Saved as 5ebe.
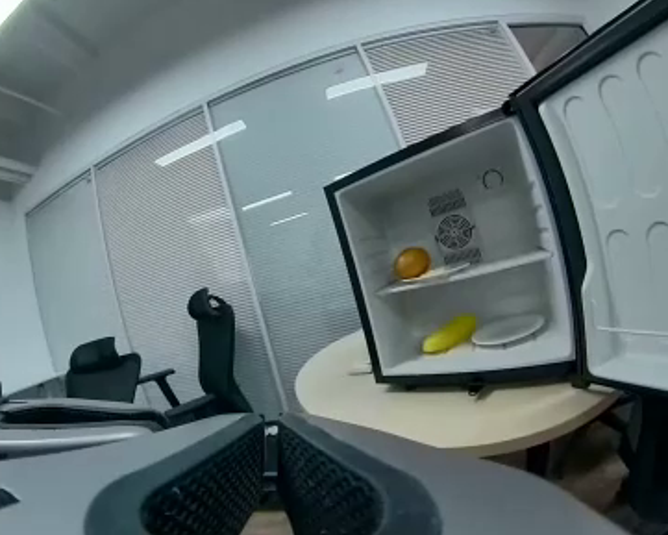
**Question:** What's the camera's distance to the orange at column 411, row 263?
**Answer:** 2 ft

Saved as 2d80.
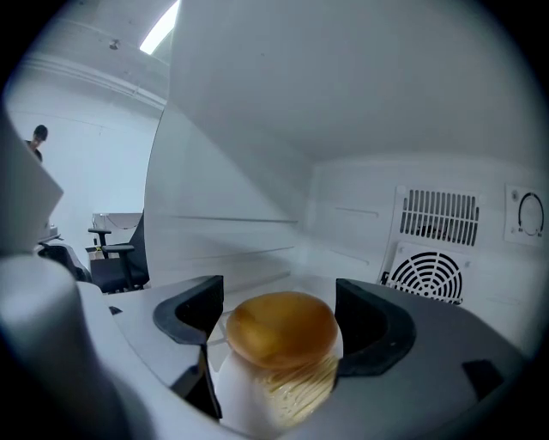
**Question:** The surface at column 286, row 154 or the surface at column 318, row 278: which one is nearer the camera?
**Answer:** the surface at column 286, row 154

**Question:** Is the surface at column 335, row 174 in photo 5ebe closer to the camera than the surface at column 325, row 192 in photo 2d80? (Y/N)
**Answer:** N

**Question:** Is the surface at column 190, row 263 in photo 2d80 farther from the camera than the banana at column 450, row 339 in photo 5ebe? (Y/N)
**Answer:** N

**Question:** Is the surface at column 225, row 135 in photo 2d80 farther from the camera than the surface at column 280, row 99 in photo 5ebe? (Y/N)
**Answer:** N

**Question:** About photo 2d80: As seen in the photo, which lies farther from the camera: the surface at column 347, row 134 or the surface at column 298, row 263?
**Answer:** the surface at column 298, row 263

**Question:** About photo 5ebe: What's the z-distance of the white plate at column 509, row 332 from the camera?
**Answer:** 2 ft

